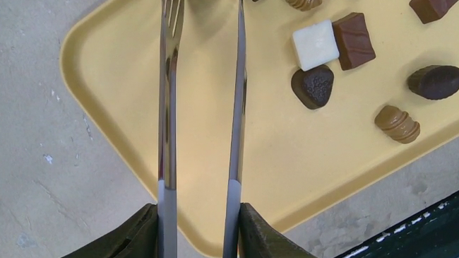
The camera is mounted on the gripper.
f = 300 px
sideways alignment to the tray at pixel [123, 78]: 5.9 cm to the left
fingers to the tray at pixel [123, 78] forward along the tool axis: 11.1 cm
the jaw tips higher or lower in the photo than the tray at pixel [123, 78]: lower
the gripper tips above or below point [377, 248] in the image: above
